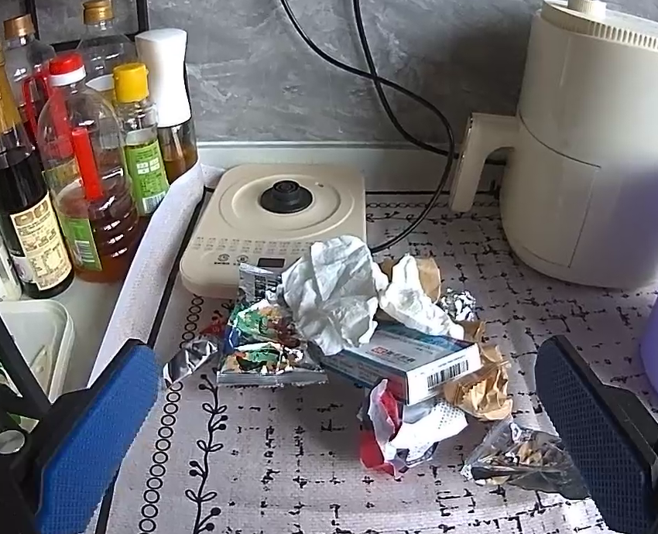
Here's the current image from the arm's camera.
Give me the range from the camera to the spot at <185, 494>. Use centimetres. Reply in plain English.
The depth is 28.0 cm.
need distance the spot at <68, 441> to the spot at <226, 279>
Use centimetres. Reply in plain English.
Close to 34.0 cm.
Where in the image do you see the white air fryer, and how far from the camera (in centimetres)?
<608, 155>, 34.4 cm
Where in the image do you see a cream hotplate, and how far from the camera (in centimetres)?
<279, 232>, 46.7 cm
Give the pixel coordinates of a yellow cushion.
I can't find the yellow cushion in this picture.
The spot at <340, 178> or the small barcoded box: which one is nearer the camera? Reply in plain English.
Should be the small barcoded box.
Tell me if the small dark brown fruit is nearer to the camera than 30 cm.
I don't see the small dark brown fruit anywhere in the frame.
